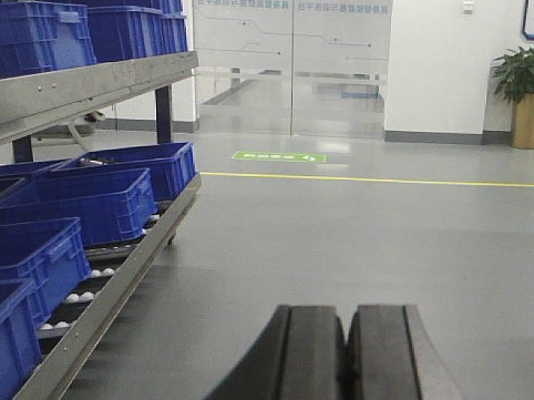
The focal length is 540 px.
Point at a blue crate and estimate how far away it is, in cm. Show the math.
Pixel: (18, 352)
Edges: (18, 280), (18, 389)
Apparent span = 389 − 280 = 109 px
True span ≈ 20.4 cm
Distance = focal length × true span ÷ apparent span = 540 × 20.4 ÷ 109 = 101.1 cm
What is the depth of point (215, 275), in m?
2.301
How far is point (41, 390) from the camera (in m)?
1.034
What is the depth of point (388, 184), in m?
3.781
